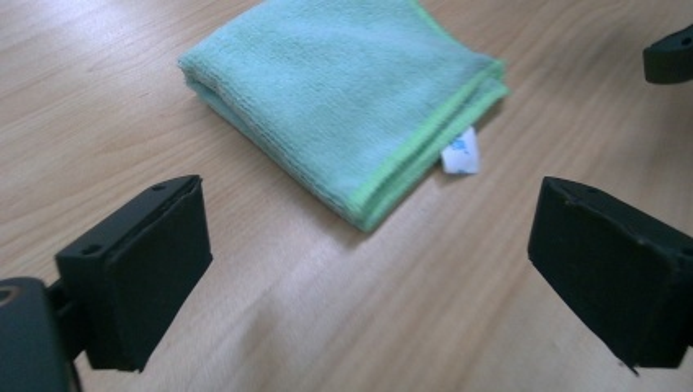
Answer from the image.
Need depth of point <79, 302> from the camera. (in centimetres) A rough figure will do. 6 cm
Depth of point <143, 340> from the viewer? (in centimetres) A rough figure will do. 7 cm
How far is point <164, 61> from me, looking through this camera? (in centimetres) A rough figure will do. 20 cm
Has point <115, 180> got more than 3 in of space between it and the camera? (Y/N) Y
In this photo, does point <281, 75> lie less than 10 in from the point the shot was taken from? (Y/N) Y
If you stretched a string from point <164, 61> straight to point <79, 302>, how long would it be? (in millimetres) 175 mm
